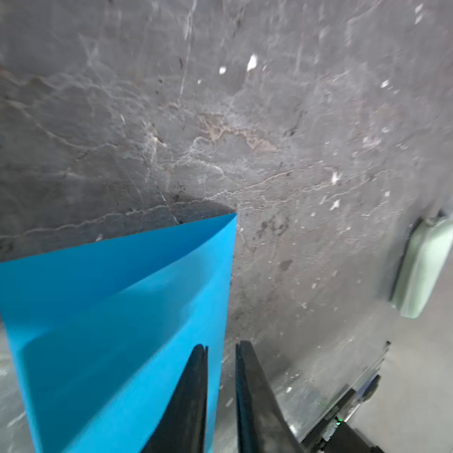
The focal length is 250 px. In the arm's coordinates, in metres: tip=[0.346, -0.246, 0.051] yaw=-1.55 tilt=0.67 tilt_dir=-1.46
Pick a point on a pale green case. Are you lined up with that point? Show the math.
Pale green case: pixel (425, 266)
Spot straight below the gripper: (172, 305)
Error right in the image ~ 0.419 m
Error up in the image ~ -0.145 m, ignoring height (the point only appears above the landing spot because of the viewpoint)
Image right, in the arm's axes = (cos(yaw), sin(yaw)) = (cos(-1.55), sin(-1.55)) = (0.021, -1.000)
Image up, in the arm's axes = (-sin(yaw), cos(yaw)) = (1.000, 0.021)
Move = error right * image right + error up * image up = 0.419 * (0.021, -1.000) + (-0.145) * (1.000, 0.021) = (-0.136, -0.422) m
New position = tip + move = (0.346, -0.246) + (-0.136, -0.422) = (0.210, -0.668) m
Distance to move = sqrt((-0.136)**2 + (-0.422)**2) = 0.443 m
Lined up (within 0.02 m)? 0.443 >= 0.02, so no
